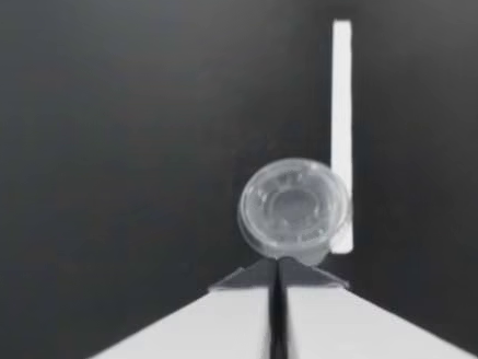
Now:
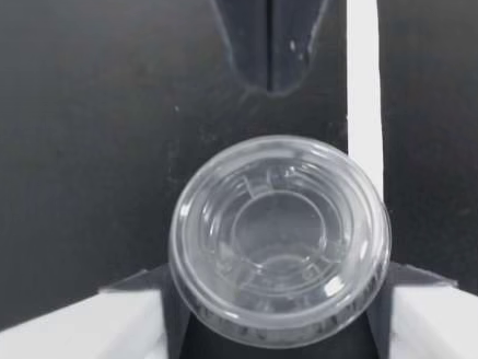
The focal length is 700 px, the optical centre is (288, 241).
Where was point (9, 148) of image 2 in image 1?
[136, 169]
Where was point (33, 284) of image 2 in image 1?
[155, 242]
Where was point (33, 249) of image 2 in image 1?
[154, 224]
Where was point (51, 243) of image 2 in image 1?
[164, 221]
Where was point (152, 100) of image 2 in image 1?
[219, 143]
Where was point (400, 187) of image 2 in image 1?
[362, 192]
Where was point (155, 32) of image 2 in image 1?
[220, 104]
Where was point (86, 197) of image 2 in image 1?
[183, 196]
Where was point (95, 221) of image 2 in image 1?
[189, 209]
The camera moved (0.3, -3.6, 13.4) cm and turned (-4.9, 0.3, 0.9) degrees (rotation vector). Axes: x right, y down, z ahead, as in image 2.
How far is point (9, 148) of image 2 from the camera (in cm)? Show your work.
Match in image 1: (136, 169)
Lens distortion: small
Without the rotation = (136, 169) rotated by (4.9, -0.3, -0.9) degrees = (129, 110)
Shift in x = 129 − 9 = 120 px
Pixels from centre = 129 − 288 = -159 px
Depth = (focal length × move right − pixels from centre × move ahead) ÷ shift = (700 × 0.3 − (-159) × 13.4) ÷ 120 = (210 − (-2130.6)) ÷ 120 = 2340.6 ÷ 120 = 19.5 cm
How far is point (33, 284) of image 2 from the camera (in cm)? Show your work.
Match in image 1: (155, 242)
Lens distortion: small
Without the rotation = (155, 242) rotated by (4.9, -0.3, -0.9) degrees = (150, 184)
Shift in x = 150 − 33 = 117 px
Pixels from centre = 150 − 288 = -138 px
Depth = (focal length × move right − pixels from centre × move ahead) ÷ shift = (700 × 0.3 − (-138) × 13.4) ÷ 117 = (210 − (-1849.2)) ÷ 117 = 2059.2 ÷ 117 = 17.6 cm
